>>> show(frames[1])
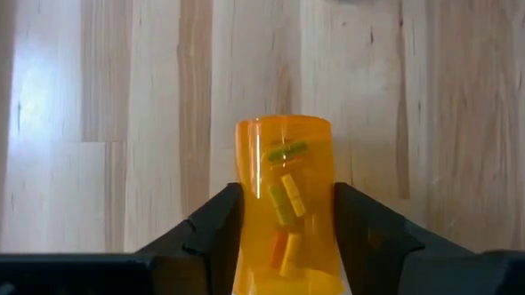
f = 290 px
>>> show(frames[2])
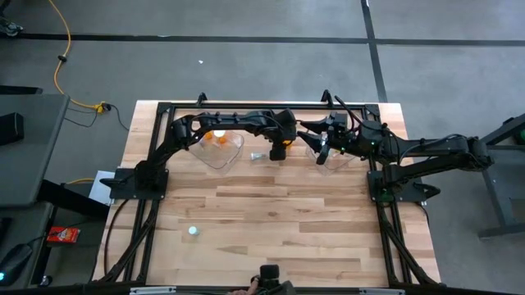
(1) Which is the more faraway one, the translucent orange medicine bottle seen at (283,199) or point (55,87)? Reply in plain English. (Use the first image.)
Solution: Point (55,87) is the more distant one.
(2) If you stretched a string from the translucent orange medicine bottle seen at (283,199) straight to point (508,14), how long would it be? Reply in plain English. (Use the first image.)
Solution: Somewhere around 11.9 cm.
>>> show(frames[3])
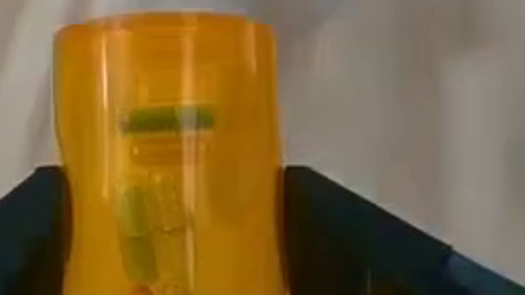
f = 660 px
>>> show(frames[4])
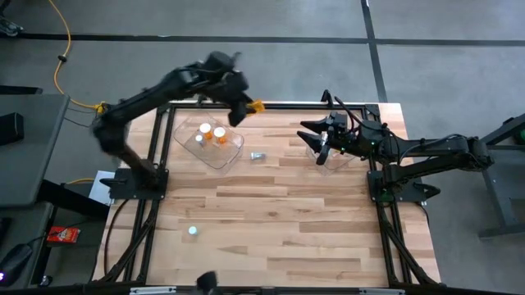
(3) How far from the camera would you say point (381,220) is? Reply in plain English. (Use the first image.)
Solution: I'd estimate 7.5 cm.
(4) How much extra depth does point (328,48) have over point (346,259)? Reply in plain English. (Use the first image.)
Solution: I'd say 3.6 cm.
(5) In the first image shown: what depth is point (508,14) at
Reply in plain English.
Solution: Maybe 11.6 cm.
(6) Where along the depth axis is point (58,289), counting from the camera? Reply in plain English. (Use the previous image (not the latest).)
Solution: Somewhere near 9.3 cm.
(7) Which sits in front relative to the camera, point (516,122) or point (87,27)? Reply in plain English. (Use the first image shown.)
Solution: Point (516,122), I think.
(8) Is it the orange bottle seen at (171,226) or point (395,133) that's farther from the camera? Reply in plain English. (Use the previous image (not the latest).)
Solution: It would be point (395,133).
